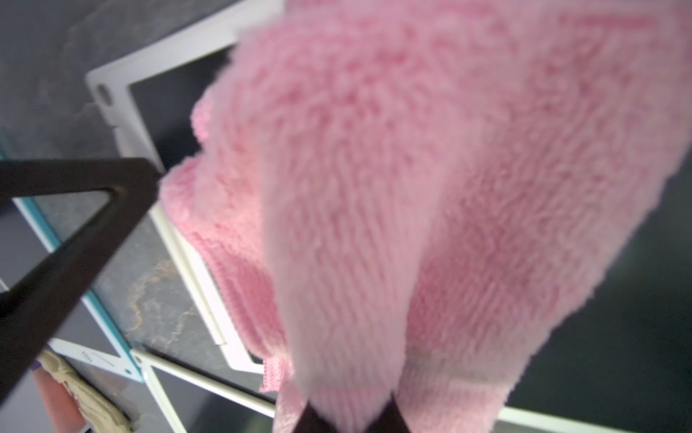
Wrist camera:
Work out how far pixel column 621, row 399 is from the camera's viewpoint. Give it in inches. roughly 3.1 in
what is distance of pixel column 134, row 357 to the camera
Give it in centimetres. roughly 20.4 cm
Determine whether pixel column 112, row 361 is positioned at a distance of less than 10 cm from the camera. no
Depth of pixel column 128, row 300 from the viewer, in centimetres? roughly 17.4 cm
